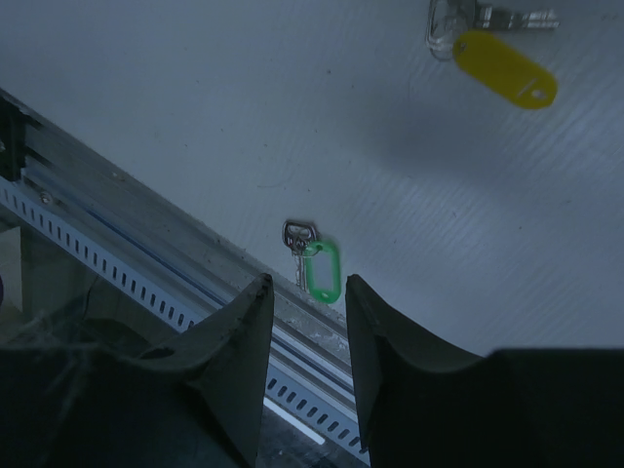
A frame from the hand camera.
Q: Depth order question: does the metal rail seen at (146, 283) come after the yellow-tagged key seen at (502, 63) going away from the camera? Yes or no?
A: yes
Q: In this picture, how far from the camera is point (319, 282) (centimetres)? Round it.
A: 26cm
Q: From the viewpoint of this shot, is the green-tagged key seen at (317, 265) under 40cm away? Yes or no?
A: yes
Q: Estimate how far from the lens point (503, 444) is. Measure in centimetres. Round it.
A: 4cm
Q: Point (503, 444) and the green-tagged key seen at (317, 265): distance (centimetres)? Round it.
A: 22cm
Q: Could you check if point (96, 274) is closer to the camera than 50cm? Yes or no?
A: yes
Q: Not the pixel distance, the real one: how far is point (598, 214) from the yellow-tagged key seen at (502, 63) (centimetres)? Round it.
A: 9cm
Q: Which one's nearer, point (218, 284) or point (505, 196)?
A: point (505, 196)
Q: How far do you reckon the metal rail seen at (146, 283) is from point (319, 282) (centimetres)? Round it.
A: 17cm
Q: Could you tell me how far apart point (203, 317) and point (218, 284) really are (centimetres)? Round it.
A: 4cm
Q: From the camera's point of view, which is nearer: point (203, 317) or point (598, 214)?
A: point (598, 214)
